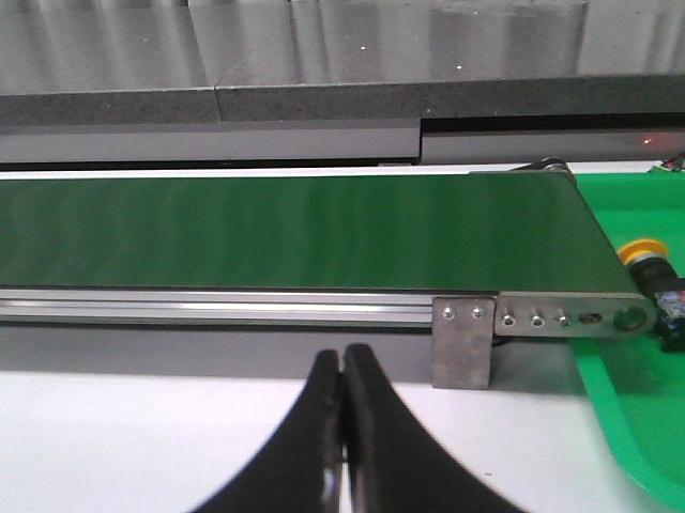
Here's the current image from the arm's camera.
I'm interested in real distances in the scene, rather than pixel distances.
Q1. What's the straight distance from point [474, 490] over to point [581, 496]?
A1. 238 millimetres

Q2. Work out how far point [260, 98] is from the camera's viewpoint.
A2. 570 millimetres

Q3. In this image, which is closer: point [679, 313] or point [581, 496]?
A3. Point [581, 496]

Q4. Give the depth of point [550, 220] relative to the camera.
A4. 346 millimetres

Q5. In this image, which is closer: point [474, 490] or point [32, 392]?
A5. Point [474, 490]

